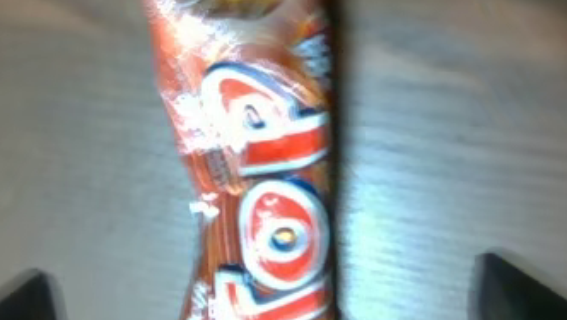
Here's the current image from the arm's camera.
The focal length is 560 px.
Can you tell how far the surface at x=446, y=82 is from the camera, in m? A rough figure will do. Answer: It's about 0.15 m away.
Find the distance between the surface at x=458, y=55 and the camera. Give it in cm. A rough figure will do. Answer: The depth is 14 cm.
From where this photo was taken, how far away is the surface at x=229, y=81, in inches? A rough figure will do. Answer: I'd estimate 5 in.
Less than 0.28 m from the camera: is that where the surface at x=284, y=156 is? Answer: Yes
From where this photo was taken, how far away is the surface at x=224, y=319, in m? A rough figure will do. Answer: Around 0.17 m.
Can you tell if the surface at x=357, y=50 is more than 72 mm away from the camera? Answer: Yes
